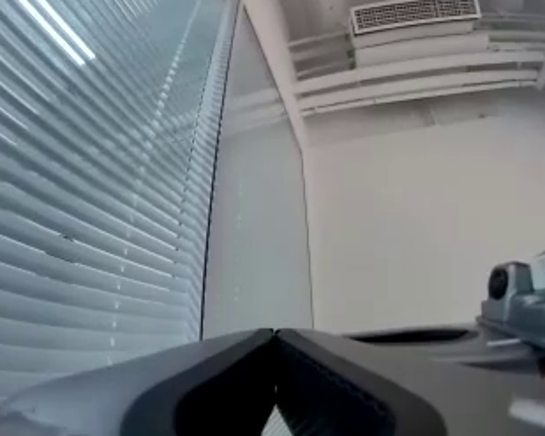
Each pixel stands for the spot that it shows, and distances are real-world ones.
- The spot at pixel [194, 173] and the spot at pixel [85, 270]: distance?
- Roughly 29.4 centimeters
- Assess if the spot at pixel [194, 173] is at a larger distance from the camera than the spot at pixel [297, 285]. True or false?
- False
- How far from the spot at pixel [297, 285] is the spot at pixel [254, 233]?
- Roughly 58.4 centimeters
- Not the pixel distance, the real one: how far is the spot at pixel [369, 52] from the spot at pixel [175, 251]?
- Roughly 199.8 centimeters
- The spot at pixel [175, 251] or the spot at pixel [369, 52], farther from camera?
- The spot at pixel [369, 52]
